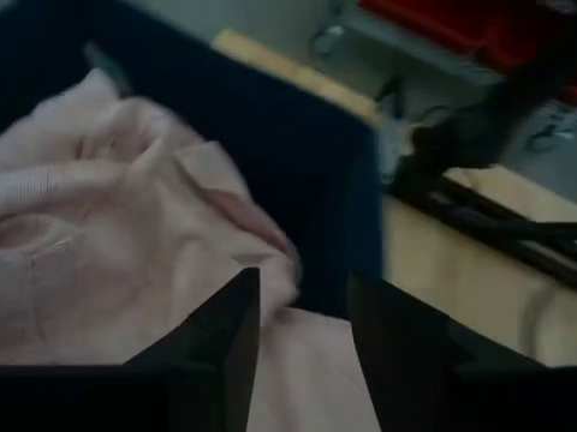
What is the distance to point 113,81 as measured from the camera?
293 mm

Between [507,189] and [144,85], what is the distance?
0.591m

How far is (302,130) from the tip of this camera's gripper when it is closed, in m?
0.184

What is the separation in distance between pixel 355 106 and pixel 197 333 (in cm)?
62.9

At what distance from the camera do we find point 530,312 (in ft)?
1.835

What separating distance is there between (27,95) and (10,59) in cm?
2.8

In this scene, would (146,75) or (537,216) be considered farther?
(537,216)

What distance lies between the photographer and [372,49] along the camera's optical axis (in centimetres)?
169.5

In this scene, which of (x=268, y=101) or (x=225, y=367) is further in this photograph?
(x=268, y=101)

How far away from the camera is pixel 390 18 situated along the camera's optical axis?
4.968ft

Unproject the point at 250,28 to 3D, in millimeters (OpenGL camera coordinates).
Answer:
(-164, 808, -1666)

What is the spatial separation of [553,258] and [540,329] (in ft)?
0.389

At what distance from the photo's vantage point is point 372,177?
0.254m

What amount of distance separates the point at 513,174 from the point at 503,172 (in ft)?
0.070

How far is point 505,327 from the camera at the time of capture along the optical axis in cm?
53.5

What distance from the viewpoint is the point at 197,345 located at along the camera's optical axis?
6.3 centimetres

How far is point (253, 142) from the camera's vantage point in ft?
0.960

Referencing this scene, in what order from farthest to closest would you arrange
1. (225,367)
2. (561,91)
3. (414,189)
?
(414,189) > (561,91) > (225,367)

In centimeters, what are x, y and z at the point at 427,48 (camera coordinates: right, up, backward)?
(54.9, 66.5, -156.9)

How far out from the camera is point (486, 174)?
0.653 metres

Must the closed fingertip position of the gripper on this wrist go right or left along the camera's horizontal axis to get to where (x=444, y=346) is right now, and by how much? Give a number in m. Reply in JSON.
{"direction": "right", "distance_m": 0.021}

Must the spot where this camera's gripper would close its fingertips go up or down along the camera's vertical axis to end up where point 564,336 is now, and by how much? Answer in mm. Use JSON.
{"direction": "down", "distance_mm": 149}

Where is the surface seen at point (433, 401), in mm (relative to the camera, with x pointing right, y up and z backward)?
(23, -30, -63)

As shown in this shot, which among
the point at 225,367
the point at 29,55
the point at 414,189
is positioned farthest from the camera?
the point at 414,189

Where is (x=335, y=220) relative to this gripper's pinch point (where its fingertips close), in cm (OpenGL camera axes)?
(2.9, 1.7, -17.1)

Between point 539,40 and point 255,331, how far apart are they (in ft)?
6.569

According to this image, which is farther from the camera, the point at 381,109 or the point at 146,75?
the point at 381,109
